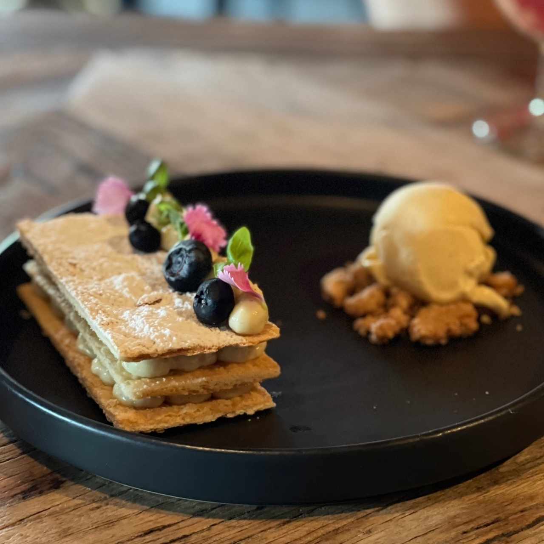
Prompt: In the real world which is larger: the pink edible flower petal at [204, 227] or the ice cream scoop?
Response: Between the ice cream scoop and the pink edible flower petal at [204, 227], the bigger item is the ice cream scoop.

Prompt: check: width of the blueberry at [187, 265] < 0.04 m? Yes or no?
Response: Yes

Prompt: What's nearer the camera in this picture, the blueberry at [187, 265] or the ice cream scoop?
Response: Weighing the blueberry at [187, 265] against the ice cream scoop for camera distance, the nearer is the blueberry.

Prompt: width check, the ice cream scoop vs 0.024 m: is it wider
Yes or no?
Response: Yes

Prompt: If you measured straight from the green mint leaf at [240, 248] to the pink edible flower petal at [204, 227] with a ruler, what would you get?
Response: The segment joining the green mint leaf at [240, 248] and the pink edible flower petal at [204, 227] has a length of 0.031 m.

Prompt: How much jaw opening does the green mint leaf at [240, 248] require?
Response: To grasp the green mint leaf at [240, 248], the gripper must open about 0.008 m.

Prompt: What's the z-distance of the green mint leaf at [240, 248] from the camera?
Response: From the lens, the green mint leaf at [240, 248] is about 0.362 m away.

